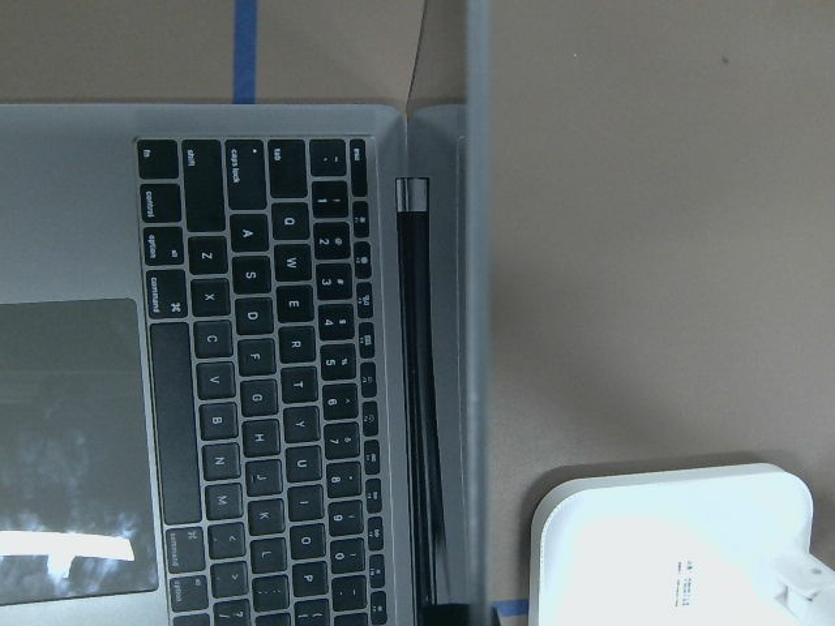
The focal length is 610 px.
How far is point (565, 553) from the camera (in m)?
0.33
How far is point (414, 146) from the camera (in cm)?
28.2
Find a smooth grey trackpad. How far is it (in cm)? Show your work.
Position in the image: (76, 518)
Edges: (62, 303), (79, 596)
Span in the image = √((79 − 62)² + (596 − 303)²) = 293 px
Actual span ≈ 14.1 cm
Distance from the camera = focal length × actual span / span in the image = 610 × 14.1 / 293 = 29.4 cm
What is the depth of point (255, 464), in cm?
29.5
